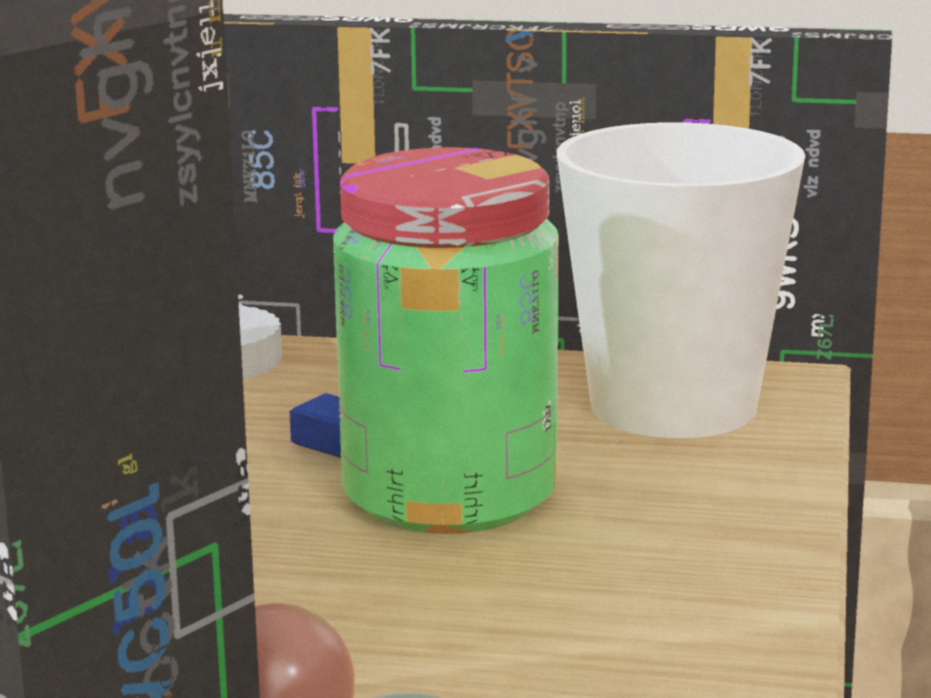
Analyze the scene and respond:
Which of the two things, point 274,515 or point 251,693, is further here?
point 274,515

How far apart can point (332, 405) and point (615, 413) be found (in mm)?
100

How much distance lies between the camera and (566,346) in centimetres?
87.4

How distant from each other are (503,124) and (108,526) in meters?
0.445

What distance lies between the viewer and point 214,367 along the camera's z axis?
0.444 metres

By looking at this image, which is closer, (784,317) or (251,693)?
(251,693)

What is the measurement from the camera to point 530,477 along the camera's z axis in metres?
0.633

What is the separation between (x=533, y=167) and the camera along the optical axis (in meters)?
0.628

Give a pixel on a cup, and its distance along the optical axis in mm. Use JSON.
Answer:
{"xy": [677, 269], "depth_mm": 674}

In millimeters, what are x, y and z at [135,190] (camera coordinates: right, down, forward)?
(-68, -33, 415)

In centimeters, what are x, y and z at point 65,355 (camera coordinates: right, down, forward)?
(-8.1, 0.1, 41.0)

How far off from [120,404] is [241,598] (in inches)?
2.59

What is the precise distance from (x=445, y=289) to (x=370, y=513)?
0.084 m

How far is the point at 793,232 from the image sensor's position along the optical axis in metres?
0.838

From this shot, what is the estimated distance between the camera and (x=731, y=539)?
62.8 centimetres

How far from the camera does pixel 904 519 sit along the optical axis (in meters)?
1.807

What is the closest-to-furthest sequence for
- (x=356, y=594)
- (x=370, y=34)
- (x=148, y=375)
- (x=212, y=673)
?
1. (x=148, y=375)
2. (x=212, y=673)
3. (x=356, y=594)
4. (x=370, y=34)

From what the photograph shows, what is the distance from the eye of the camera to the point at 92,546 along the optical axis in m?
0.428
